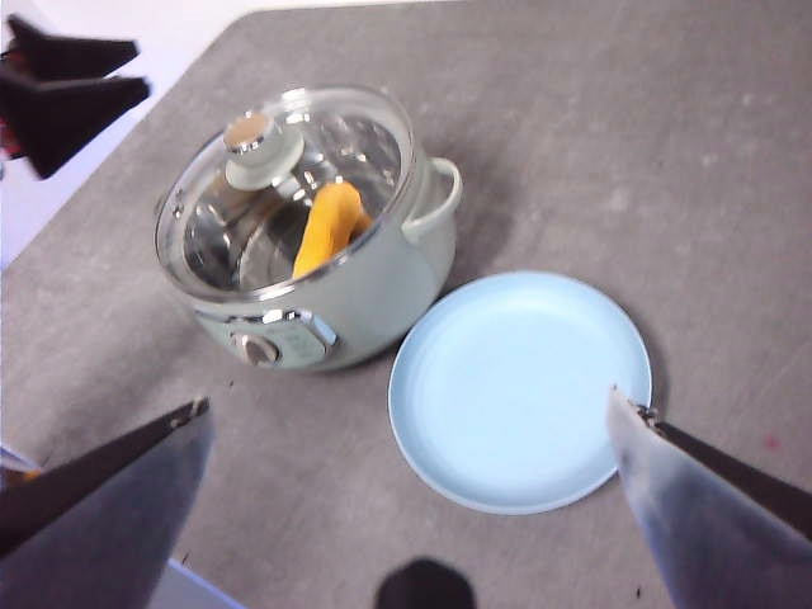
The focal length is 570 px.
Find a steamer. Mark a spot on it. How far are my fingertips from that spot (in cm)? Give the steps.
Where the fingertips would meet: pixel (415, 413), depth ≈ 13.4 cm
Steamer: pixel (369, 292), depth ≈ 43.8 cm
Forward = object depth - fingertip depth = 43.8 - 13.4 = 30.4 cm
Right of the fingertips ≈ -3.5 cm
Down from the fingertips ≈ -3.4 cm
Total distance = √(forward² + right² + down²) = √(30.4² + (-3.5)² + (-3.4)²) = 30.8 cm
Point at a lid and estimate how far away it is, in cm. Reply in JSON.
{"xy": [357, 141], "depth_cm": 53.5}
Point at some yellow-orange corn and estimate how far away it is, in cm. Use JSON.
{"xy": [327, 227], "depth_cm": 50.9}
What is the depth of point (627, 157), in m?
0.546
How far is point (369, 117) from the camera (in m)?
0.510
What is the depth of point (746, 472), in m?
0.097
